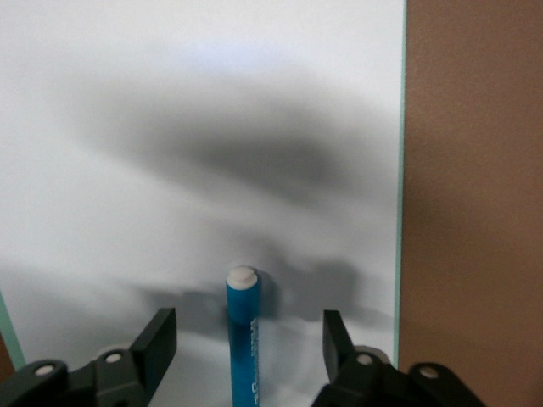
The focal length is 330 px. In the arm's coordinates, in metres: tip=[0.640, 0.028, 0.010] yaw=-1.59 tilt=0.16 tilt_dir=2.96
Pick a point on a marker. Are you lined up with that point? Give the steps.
Marker: pixel (242, 339)
Spot straight below the gripper: (251, 324)
Offset right in the picture ≈ -0.005 m
Offset up in the picture ≈ -0.008 m
Picture right, in the arm's axes = (cos(yaw), sin(yaw)) = (cos(-1.59), sin(-1.59)) = (-0.019, -1.000)
Picture up, in the arm's axes = (-sin(yaw), cos(yaw)) = (1.000, -0.019)
Move = offset right × picture right + offset up × picture up = -0.005 × (-0.019, -1.000) + (-0.008) × (1.000, -0.019) = (-0.008, 0.005) m
Target = tip + move = (0.640, 0.028) + (-0.008, 0.005) = (0.632, 0.033) m
Distance to move = √((-0.008)² + 0.005²) = 0.009 m
Lined up (within 0.02 m)? 0.009 < 0.02, so yes
